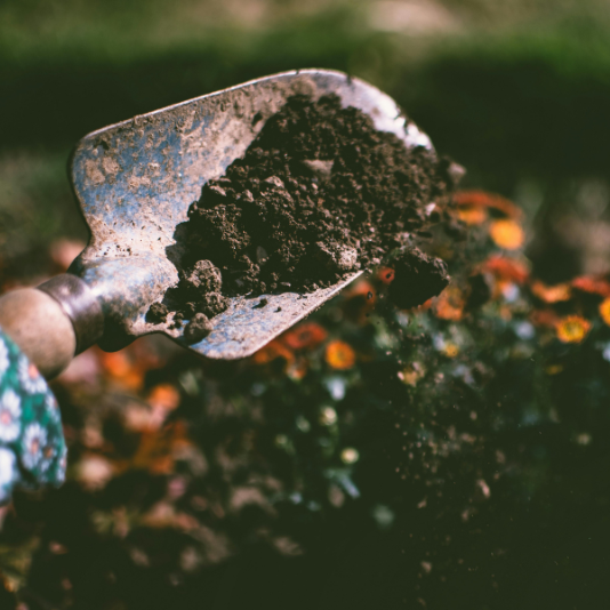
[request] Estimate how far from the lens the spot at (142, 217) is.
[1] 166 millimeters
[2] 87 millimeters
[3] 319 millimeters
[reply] [3] 319 millimeters
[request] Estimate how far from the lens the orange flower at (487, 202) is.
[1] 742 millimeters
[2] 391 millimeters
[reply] [2] 391 millimeters
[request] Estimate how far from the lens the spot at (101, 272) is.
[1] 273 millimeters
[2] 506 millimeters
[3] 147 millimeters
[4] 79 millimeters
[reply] [1] 273 millimeters
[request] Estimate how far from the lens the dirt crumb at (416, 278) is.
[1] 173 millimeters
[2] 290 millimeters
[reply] [2] 290 millimeters
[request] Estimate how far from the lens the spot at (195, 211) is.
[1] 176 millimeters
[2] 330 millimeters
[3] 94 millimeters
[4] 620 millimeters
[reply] [2] 330 millimeters
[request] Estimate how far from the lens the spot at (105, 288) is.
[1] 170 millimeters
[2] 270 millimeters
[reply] [2] 270 millimeters
